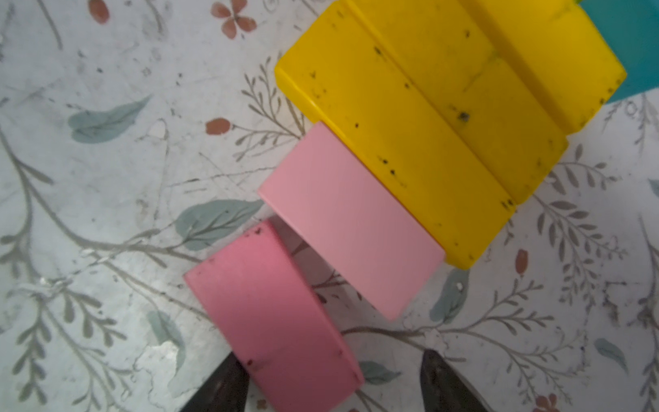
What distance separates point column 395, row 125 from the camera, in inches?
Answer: 3.6 in
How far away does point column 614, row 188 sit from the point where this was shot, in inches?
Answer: 4.7 in
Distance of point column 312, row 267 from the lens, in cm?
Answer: 10.2 cm
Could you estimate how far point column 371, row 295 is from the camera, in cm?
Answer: 8.8 cm
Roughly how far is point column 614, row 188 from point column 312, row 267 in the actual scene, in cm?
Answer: 13.7 cm
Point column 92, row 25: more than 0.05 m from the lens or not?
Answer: yes
